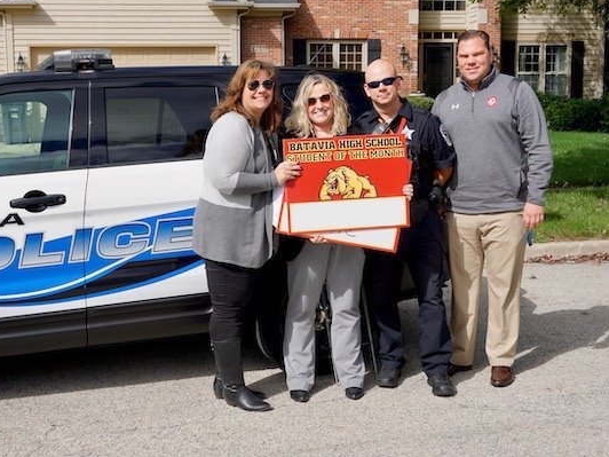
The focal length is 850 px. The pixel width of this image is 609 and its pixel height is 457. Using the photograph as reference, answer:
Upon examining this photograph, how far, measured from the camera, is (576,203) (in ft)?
35.2

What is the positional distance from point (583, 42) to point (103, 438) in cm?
2562

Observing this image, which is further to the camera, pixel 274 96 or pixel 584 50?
pixel 584 50

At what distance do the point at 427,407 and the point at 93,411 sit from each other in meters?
1.82

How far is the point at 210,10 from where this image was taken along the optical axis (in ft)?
70.3

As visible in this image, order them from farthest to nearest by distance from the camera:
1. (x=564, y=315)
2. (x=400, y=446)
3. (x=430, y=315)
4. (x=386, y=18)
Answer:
(x=386, y=18)
(x=564, y=315)
(x=430, y=315)
(x=400, y=446)

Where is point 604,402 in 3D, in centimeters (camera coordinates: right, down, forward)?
(163, 95, 473)

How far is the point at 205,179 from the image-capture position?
14.5 ft

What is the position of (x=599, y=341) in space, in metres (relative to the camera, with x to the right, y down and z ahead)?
(2.01, 0.77, 5.92)

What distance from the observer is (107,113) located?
4.79 metres

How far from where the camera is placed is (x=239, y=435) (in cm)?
426

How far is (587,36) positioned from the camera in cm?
2698

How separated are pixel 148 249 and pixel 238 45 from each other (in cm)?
1769

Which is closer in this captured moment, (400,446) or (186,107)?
(400,446)

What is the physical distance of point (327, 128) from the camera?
457 cm

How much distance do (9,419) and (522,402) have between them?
2782 millimetres

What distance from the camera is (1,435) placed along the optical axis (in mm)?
4243

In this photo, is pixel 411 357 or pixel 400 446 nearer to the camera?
pixel 400 446

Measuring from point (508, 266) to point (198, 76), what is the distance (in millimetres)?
2123

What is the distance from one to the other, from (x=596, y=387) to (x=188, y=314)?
7.81 feet

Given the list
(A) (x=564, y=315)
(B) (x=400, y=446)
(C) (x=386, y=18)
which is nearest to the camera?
(B) (x=400, y=446)

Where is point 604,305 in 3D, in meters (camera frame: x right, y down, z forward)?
(2.38, 0.61, 6.88)

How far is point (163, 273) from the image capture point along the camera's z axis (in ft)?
15.6
